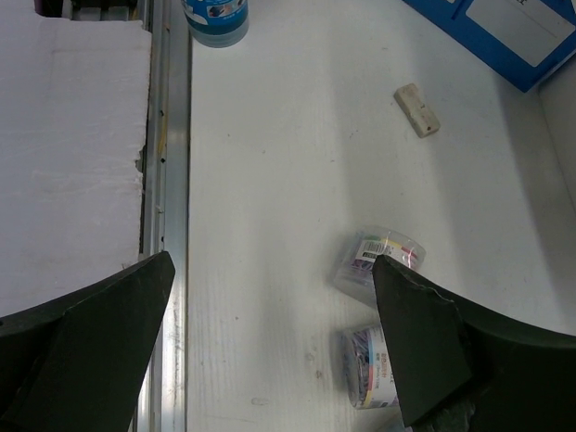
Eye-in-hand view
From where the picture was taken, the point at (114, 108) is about 35.4cm away.
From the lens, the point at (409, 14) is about 40.2cm away.
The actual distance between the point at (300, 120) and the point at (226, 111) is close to 7.4cm.
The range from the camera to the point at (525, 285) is 31.9cm.
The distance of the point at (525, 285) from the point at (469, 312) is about 29.0cm.
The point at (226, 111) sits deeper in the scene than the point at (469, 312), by 27.3cm.
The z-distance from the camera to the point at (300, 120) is 36.0cm.
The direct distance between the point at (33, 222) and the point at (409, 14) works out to 43.5cm.
